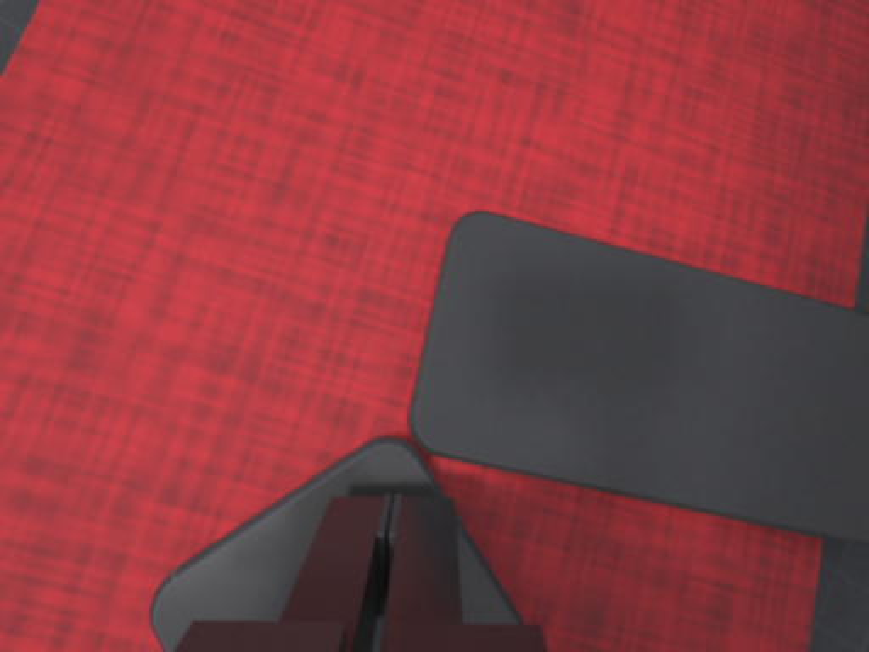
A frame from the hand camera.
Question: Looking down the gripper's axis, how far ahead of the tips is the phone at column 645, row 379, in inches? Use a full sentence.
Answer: The gripper's remaining advance to be level with the phone at column 645, row 379 is 1.0 inches.

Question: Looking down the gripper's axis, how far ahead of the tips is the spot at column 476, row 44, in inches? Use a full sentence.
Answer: The gripper's remaining advance to be level with the spot at column 476, row 44 is 2.4 inches.

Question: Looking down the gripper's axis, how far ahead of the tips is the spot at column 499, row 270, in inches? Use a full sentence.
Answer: The gripper's remaining advance to be level with the spot at column 499, row 270 is 1.2 inches.

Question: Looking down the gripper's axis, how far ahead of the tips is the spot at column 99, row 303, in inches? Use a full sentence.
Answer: The gripper's remaining advance to be level with the spot at column 99, row 303 is 0.8 inches.

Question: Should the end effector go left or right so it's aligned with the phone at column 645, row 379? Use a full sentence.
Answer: Relative to my fingers, the phone at column 645, row 379 is on my right.

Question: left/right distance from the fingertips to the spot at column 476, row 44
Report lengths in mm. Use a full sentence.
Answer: The horizontal offset in the image from the tool tip to the spot at column 476, row 44 is 22 millimetres right.

